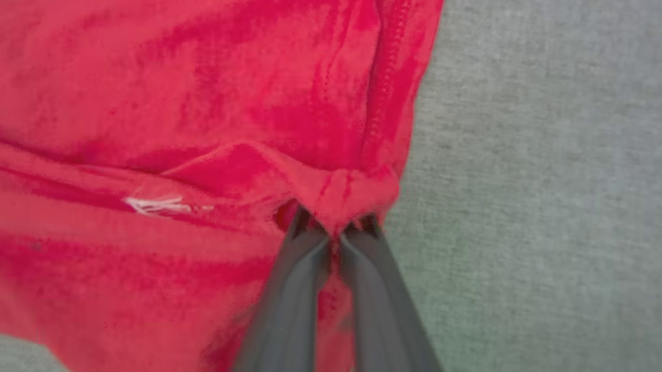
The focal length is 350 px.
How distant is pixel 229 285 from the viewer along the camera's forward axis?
11.4 centimetres

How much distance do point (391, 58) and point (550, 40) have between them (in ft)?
0.180

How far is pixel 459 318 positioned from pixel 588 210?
0.054m

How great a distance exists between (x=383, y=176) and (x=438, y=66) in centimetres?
4.3

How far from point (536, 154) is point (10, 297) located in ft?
0.600

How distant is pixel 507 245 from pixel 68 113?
0.506 ft

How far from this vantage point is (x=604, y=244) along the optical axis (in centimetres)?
11.0

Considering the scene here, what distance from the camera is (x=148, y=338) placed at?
0.113m

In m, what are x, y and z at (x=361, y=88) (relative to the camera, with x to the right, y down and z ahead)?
(0.010, -0.031, 0.111)

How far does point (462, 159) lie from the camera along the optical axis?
11.2 centimetres

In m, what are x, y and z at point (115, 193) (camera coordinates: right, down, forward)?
(-0.073, 0.002, 0.116)

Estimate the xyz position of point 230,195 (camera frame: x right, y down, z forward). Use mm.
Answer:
(-33, 3, 114)

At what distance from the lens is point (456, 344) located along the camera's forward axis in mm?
111

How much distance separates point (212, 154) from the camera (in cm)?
11.4

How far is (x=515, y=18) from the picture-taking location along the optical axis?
0.115m

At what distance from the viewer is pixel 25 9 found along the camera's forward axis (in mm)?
120

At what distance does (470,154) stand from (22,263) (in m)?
0.158

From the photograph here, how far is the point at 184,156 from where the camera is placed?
0.381ft
